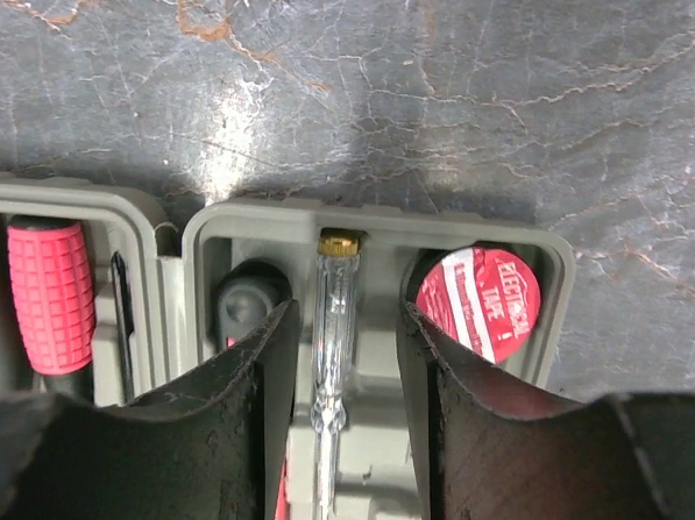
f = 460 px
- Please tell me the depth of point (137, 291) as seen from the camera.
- 14.6 cm or so.
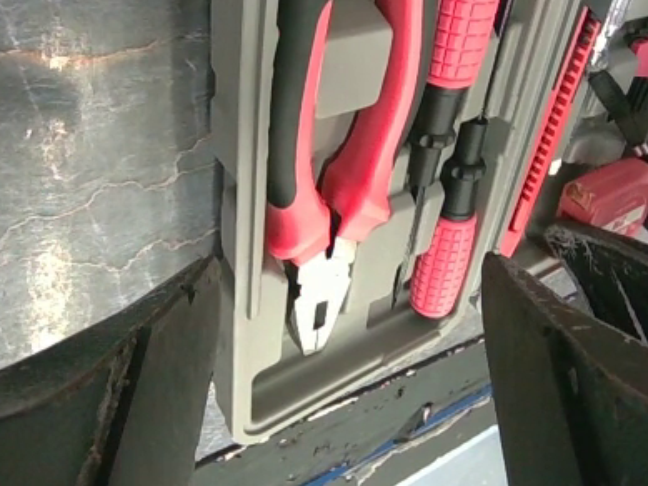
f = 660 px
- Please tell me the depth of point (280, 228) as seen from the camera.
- 19.4 cm or so.
